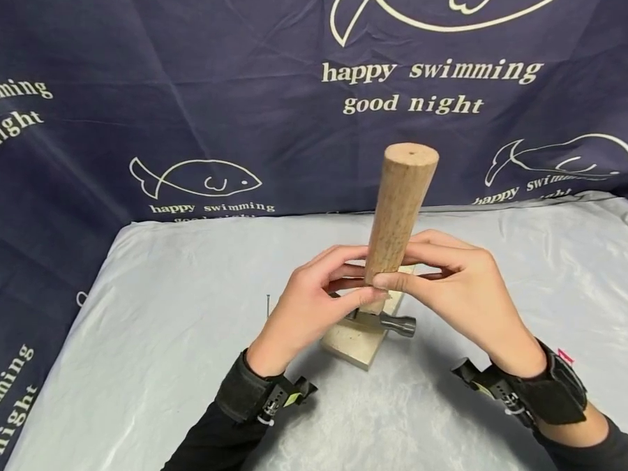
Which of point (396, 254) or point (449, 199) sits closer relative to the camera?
point (396, 254)

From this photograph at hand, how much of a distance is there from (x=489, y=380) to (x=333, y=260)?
0.646ft

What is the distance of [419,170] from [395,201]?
0.035 meters

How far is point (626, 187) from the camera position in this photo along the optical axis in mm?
579

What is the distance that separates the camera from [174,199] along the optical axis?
0.654 metres

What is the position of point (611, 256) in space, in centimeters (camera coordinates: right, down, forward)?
(51.8, 4.1, 55.4)

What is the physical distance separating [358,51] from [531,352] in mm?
400

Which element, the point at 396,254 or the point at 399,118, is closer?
the point at 396,254

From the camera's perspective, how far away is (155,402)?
0.478 metres

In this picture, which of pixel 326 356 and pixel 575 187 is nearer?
pixel 326 356

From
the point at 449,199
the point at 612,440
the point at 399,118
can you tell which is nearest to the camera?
the point at 612,440

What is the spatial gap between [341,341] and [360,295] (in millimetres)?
164

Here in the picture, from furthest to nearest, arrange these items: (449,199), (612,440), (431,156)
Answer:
(449,199) > (612,440) > (431,156)

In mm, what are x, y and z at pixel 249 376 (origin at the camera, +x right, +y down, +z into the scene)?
(-62, 150, 315)

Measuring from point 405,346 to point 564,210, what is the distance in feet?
1.479

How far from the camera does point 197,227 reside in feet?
2.288

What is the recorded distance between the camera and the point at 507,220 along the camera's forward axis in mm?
634

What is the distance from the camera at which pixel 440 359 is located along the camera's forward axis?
476 millimetres

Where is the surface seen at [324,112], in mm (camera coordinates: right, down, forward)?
(15, -193, 459)

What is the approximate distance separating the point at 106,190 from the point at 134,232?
118 millimetres

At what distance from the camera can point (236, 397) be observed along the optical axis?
316 mm

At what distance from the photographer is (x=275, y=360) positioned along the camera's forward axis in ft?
1.056

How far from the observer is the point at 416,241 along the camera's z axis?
32.6 cm
